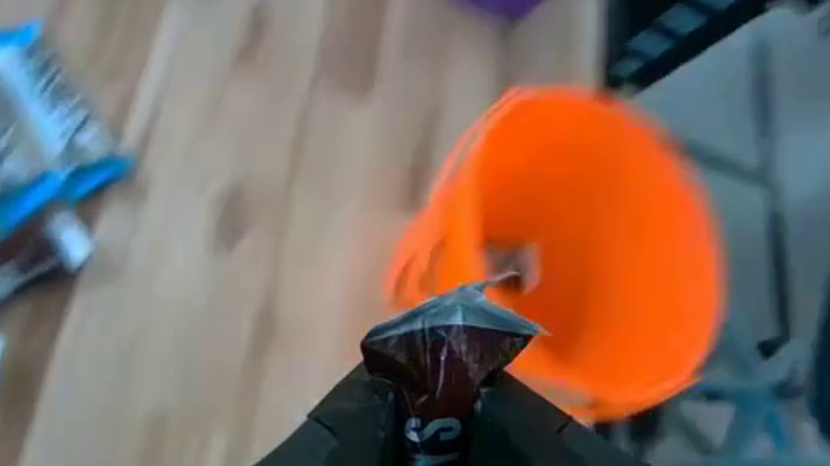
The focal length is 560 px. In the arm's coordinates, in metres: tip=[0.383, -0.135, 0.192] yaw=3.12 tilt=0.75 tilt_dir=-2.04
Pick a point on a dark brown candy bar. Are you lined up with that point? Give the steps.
Dark brown candy bar: at (435, 380)
Where the gripper would land if lowered straight down: (430, 376)
Error right in the image ~ -0.010 m
Error up in the image ~ -0.004 m
Image right, in the arm's axes = (cos(yaw), sin(yaw)) = (cos(3.12), sin(3.12)) = (-1.000, 0.022)
Image up, in the arm's axes = (-sin(yaw), cos(yaw)) = (-0.022, -1.000)
Move = error right * image right + error up * image up = -0.010 * (-1.000, 0.022) + (-0.004) * (-0.022, -1.000) = (0.010, 0.004) m
New position = tip + move = (0.383, -0.135) + (0.010, 0.004) = (0.393, -0.131) m
Length of the move = sqrt(0.010**2 + 0.004**2) = 0.011 m
Lined up (within 0.02 m)? 0.011 < 0.02, so yes
